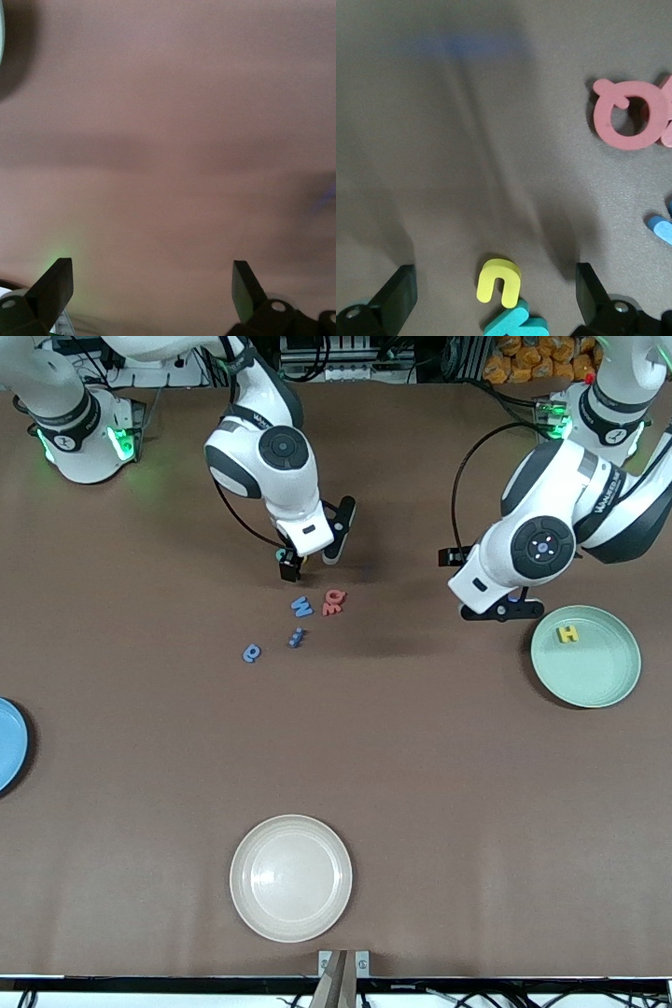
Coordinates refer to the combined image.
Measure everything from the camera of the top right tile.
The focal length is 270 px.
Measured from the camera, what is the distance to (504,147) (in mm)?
144

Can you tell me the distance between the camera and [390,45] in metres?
0.144

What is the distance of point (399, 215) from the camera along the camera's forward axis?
157 millimetres

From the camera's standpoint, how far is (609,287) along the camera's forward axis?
0.487 ft

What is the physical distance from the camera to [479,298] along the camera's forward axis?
0.496 ft

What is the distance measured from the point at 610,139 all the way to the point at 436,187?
0.095 metres

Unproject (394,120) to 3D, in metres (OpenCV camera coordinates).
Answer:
(-0.060, -0.026, 0.150)

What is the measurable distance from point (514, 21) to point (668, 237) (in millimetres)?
134

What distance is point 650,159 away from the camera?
136 millimetres

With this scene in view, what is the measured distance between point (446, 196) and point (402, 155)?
0.110ft

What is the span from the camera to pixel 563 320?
6.09 inches

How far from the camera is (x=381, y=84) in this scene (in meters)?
0.148

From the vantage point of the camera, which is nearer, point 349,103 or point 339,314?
point 339,314

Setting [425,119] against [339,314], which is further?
[425,119]

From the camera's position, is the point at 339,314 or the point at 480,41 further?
the point at 480,41

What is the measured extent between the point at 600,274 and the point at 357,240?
0.142 meters

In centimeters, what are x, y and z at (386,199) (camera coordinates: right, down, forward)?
(-6.7, 1.8, 15.6)
